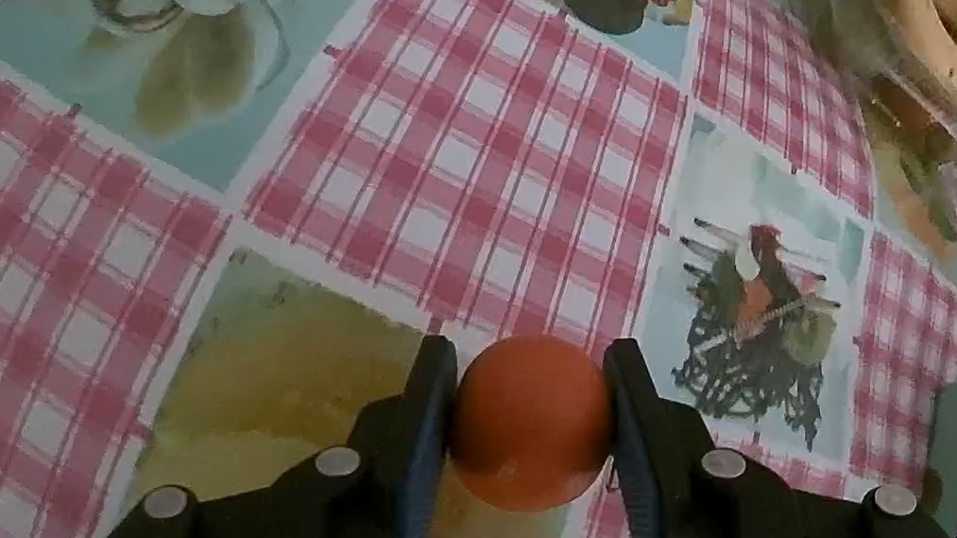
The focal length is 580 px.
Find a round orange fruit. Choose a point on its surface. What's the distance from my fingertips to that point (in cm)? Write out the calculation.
Where the fingertips would meet: pixel (521, 351), depth ~ 13.1 cm
Round orange fruit: pixel (532, 420), depth ~ 9.4 cm
Ahead = object depth - fingertip depth = 9.4 - 13.1 = -3.7 cm
Right of the fingertips ~ 0.2 cm
Down from the fingertips ~ 0.3 cm
Total distance = sqrt(ahead**2 + right**2 + down**2) = sqrt((-3.7)**2 + 0.2**2 + 0.3**2) = 3.7 cm
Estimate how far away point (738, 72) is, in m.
0.256
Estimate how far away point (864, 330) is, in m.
0.237
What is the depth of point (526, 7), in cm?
21.5
